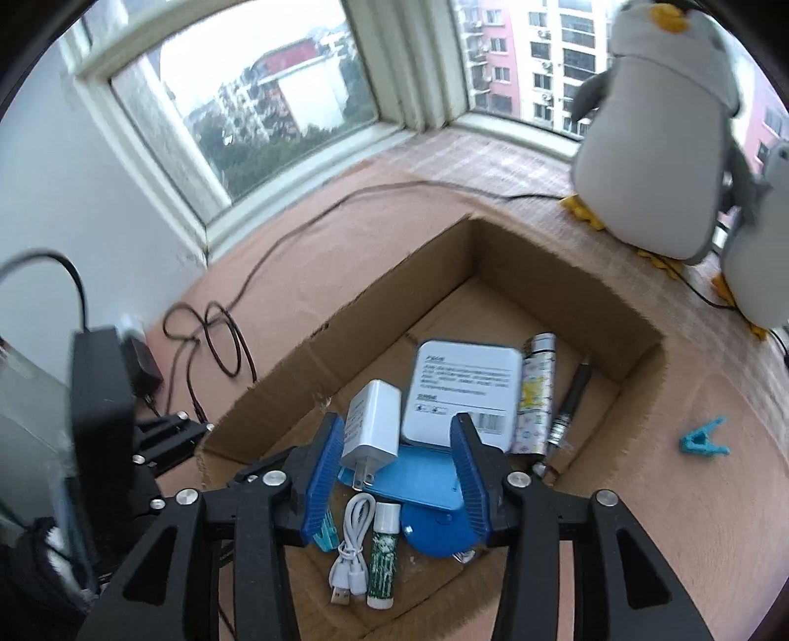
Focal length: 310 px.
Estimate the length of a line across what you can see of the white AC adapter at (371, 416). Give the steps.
True size ≈ 6.3 cm
Edge pixels: (369, 482), (373, 379)
Size in the image = √((373 − 369)² + (482 − 379)²) = 103 px
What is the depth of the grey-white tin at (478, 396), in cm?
18.9
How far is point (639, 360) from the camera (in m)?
0.150
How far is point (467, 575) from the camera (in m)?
0.133
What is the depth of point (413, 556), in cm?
15.3
